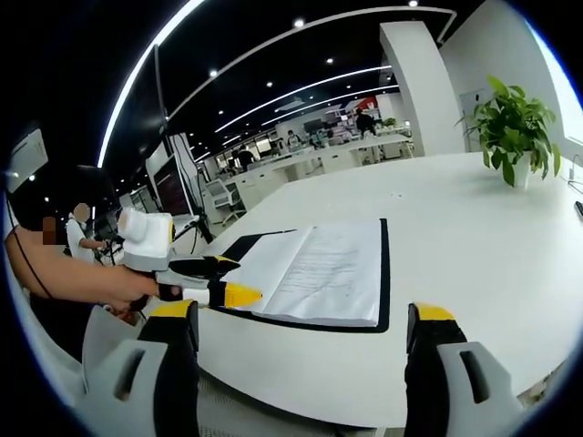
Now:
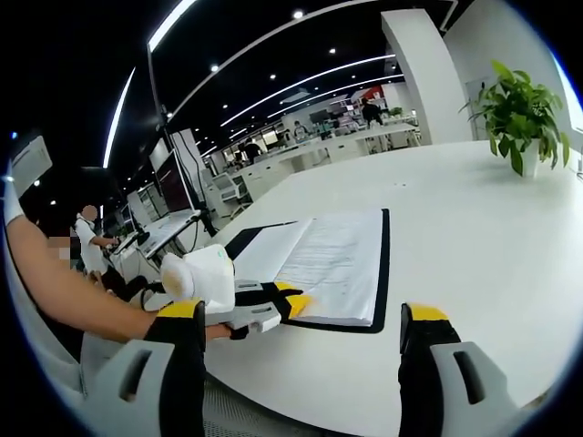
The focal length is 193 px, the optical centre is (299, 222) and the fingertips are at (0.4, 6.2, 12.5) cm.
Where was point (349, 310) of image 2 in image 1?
[354, 312]
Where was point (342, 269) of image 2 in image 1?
[344, 274]
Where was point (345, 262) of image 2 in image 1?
[347, 268]
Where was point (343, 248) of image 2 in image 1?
[345, 255]
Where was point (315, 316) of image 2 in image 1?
[321, 317]
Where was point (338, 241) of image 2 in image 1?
[339, 249]
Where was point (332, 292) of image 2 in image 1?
[337, 295]
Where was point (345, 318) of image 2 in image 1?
[351, 319]
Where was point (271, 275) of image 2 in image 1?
[275, 280]
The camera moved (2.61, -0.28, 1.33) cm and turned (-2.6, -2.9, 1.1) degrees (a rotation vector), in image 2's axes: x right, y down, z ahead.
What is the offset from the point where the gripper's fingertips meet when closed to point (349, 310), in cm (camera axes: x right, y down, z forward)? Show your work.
In image 1: (354, 312)
Lens distortion: too large to triangulate
Estimated depth: about 22.4 cm
Right of the camera: about 6.4 cm
Down from the camera: about 11.4 cm
From the fingertips = (right, down, depth) - fingertips = (6.4, 11.4, 22.4) - (0.4, 6.2, 12.5) = (6.0, 5.2, 9.9) cm
Between the fingers? no
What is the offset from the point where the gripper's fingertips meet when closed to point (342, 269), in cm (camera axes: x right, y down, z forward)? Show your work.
In image 1: (344, 274)
Lens distortion: too large to triangulate
Estimated depth: about 30.4 cm
Right of the camera: about 7.0 cm
Down from the camera: about 7.6 cm
From the fingertips = (right, down, depth) - fingertips = (7.0, 7.6, 30.4) - (0.4, 6.2, 12.5) = (6.6, 1.4, 17.9) cm
Between the fingers? no
